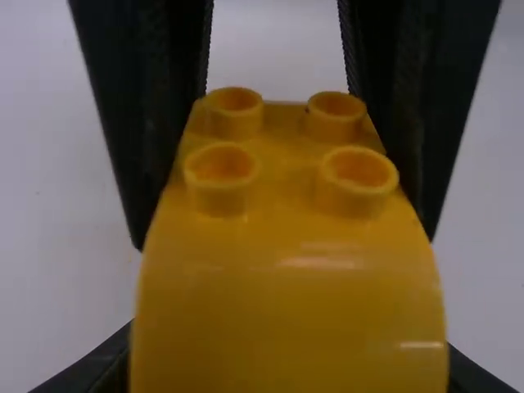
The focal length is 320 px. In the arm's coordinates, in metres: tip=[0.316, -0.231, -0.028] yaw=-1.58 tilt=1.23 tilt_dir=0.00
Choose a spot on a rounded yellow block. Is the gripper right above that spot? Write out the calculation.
Rounded yellow block: pixel (286, 320)
Going straight down, the gripper lands at: (270, 315)
Gap right in the picture ≈ 0.003 m
Gap up in the picture ≈ -0.027 m
Picture right, in the arm's axes = (cos(yaw), sin(yaw)) = (cos(-1.58), sin(-1.58)) = (-0.009, -1.000)
Picture up, in the arm's axes = (-sin(yaw), cos(yaw)) = (1.000, -0.009)
Move = gap right · picture right + gap up · picture up = 0.003 · (-0.009, -1.000) + (-0.027) · (1.000, -0.009) = (-0.027, -0.003) m
Goal = tip + move = (0.316, -0.231) + (-0.027, -0.003) = (0.289, -0.234) m
Length of the move = √((-0.027)² + (-0.003)²) = 0.027 m
Lined up (within 0.02 m)? 0.027 ≥ 0.02, so no
